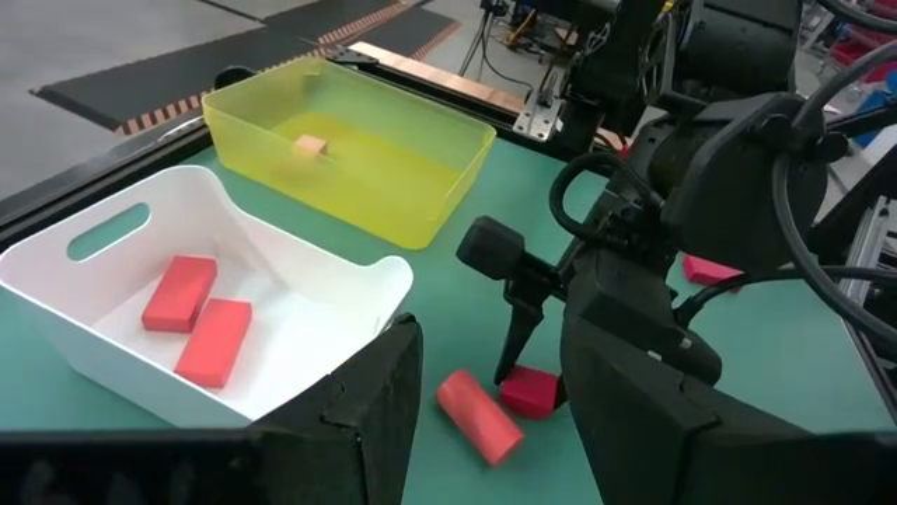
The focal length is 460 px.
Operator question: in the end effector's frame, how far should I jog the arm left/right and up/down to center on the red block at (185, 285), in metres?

0.204 metres to the left / 0.075 metres down

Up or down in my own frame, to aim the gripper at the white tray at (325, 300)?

down

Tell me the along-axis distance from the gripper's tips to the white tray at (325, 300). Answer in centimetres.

22.6 centimetres

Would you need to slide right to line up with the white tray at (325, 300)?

nope

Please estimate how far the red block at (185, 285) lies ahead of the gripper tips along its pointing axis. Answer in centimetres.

20.2 centimetres

